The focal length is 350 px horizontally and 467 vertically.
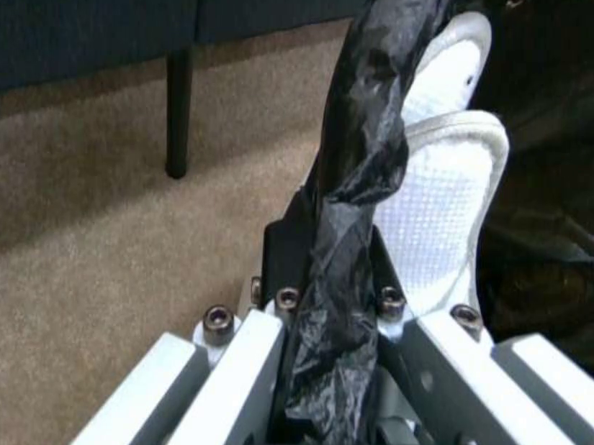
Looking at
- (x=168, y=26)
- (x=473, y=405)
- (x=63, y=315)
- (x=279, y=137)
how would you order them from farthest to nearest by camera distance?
(x=279, y=137) > (x=63, y=315) > (x=168, y=26) > (x=473, y=405)

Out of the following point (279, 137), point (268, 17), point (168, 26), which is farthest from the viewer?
point (279, 137)

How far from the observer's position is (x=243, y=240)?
45.4 centimetres

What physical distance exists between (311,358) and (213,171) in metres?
0.410

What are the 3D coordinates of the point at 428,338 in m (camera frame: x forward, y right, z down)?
(0.083, 0.030, 0.020)

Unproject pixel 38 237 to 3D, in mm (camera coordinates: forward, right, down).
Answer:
(368, -281, 12)

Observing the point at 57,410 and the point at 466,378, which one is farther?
the point at 57,410

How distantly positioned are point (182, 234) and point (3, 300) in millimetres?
183

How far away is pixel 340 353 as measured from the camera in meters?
0.089

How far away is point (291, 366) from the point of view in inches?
3.42

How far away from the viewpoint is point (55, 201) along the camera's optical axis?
1.269 feet

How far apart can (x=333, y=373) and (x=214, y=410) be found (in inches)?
1.26

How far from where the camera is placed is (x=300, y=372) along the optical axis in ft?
0.284

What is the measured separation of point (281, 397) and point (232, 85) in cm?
49.8

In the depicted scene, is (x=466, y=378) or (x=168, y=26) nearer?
(x=466, y=378)

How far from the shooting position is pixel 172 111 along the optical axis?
367 millimetres

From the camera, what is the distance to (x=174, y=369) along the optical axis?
7.6 cm

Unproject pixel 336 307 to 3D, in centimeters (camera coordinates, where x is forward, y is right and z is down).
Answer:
(9.2, 1.0, 1.6)

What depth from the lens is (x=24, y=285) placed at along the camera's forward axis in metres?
0.349

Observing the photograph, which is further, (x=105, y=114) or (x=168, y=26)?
(x=105, y=114)

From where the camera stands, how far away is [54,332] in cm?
34.4

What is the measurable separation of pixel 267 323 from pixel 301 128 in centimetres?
48.4

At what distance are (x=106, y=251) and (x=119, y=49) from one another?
0.207m
